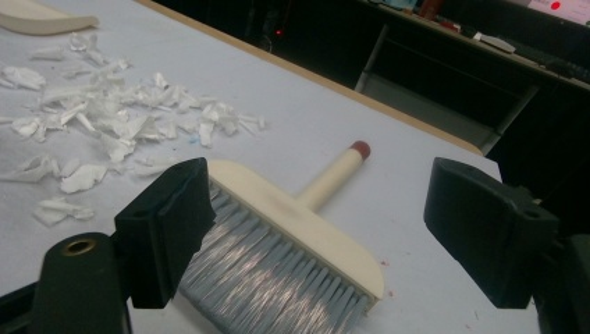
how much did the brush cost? can't tell from the photo
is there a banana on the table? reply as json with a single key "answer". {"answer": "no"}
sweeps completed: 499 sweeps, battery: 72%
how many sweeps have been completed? 499 sweeps
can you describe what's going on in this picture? a cream-colored hand brush with grey bristles is lying on a pale table between two black gripper fingers. off to the left there's a messy pile of torn white scraps, and the top left corner shows part of another cream-colored object. the background past the table edge is mostly dark.
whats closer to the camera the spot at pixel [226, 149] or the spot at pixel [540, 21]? The spot at pixel [226, 149]
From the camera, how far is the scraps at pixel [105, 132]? 0.263m
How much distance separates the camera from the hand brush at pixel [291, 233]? 0.226m
